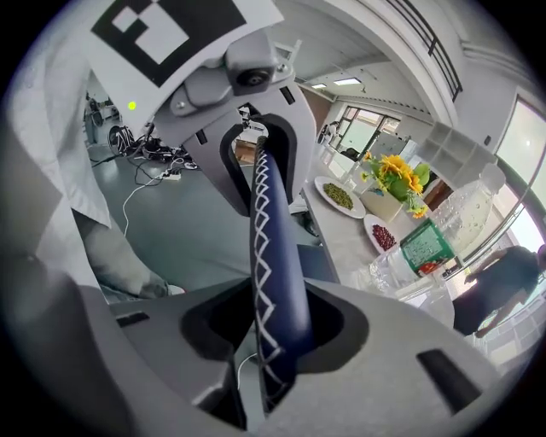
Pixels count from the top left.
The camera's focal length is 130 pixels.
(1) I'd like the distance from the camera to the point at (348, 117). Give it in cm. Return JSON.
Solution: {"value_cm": 437.8}
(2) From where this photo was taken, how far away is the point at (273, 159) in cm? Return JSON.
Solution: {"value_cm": 11.6}
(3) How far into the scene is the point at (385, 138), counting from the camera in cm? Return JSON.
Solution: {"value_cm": 251.3}
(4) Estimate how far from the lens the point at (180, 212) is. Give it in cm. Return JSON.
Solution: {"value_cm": 97.1}
